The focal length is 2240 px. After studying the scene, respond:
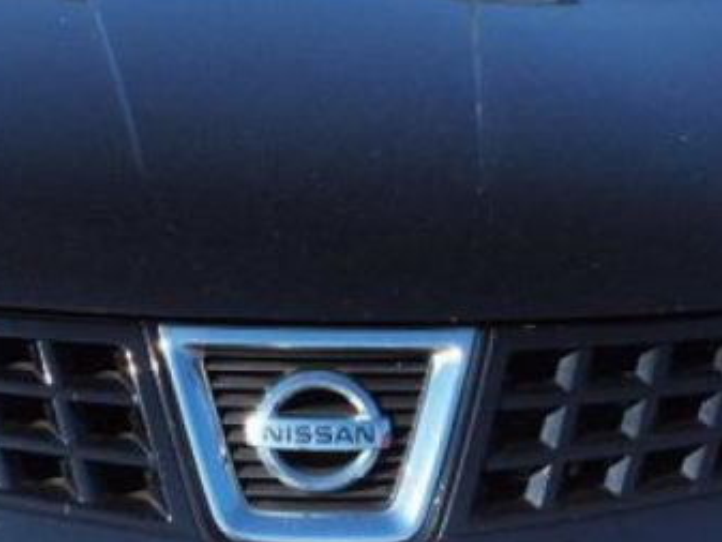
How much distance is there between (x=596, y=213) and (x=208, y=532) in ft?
1.83

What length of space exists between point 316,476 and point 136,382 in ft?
0.66

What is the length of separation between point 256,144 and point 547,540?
57cm

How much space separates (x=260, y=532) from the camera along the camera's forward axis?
219 centimetres

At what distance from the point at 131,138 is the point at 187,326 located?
0.33 metres

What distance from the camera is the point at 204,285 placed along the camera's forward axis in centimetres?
226

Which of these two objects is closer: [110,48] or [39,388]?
[39,388]

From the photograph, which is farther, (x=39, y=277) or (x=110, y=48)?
(x=110, y=48)

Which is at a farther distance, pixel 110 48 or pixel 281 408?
pixel 110 48

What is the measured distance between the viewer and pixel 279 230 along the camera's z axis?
2332 mm

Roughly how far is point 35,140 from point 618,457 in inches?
28.9

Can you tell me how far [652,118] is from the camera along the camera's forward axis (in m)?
2.60

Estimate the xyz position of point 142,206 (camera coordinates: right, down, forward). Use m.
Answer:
(-0.23, -0.07, 2.35)

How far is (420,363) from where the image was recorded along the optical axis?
225cm

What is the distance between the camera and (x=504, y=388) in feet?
7.39

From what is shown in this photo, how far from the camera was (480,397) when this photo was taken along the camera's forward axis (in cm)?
224

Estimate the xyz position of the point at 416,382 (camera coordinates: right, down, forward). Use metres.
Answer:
(0.06, 0.11, 2.25)

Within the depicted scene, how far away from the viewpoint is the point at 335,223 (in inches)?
92.7

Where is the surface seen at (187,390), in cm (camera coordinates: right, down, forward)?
(-17, 12, 221)

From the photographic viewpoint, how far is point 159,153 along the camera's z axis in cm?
245

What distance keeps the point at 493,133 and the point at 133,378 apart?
1.83 feet
